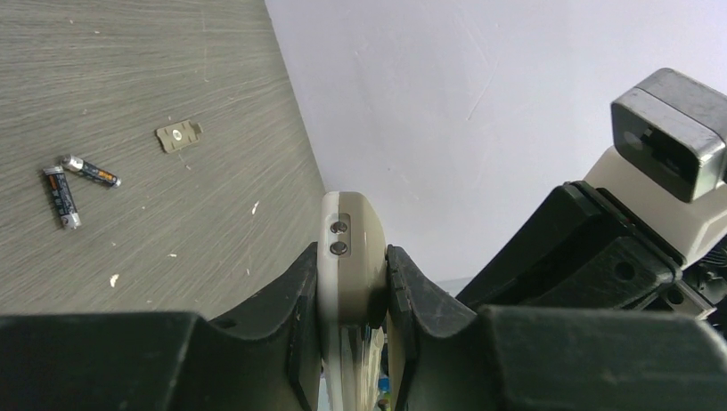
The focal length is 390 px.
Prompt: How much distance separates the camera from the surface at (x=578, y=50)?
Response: 66.1 centimetres

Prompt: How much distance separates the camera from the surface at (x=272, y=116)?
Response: 61.4 centimetres

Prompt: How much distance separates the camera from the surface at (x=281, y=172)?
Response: 60.9 centimetres

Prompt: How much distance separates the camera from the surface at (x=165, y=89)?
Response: 38.0 centimetres

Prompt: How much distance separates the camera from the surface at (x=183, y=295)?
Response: 35.3 centimetres

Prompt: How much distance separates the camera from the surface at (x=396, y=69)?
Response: 70.5 centimetres

